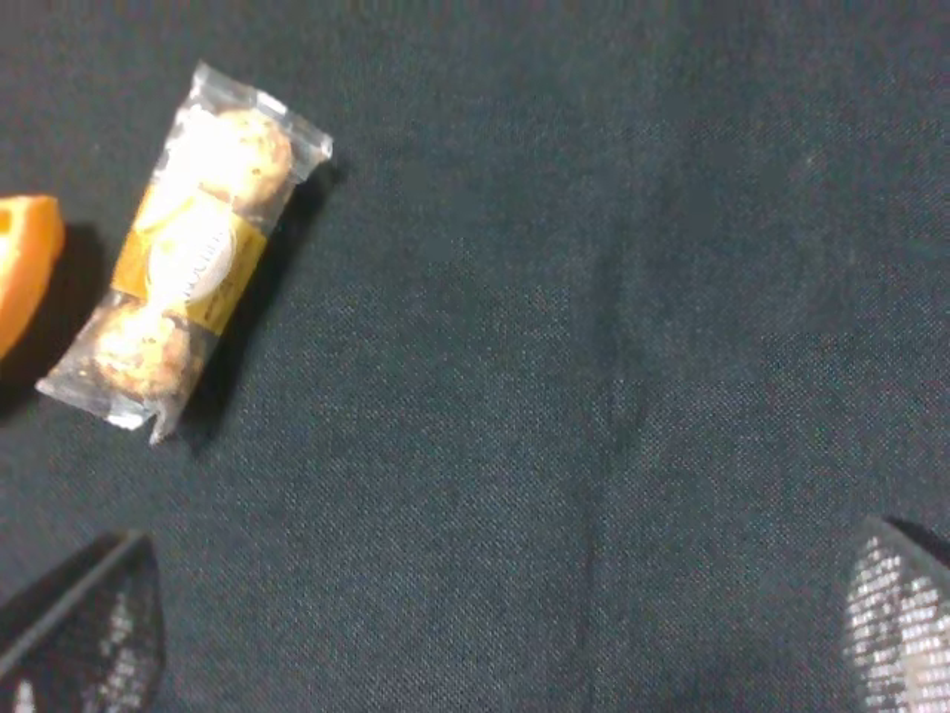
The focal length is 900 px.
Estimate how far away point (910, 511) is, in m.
0.381
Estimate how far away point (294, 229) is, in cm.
36.6
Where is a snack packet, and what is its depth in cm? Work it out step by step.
Pixel: (235, 156)
Edges: (107, 421), (271, 96)
Size in the image = sqrt((271 - 107)^2 + (421 - 96)^2) = 364 px
Real size: about 13.8 cm
Distance = focal length * real size / size in the image = 900 * 13.8 / 364 = 34.1 cm
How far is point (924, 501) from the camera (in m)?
0.382
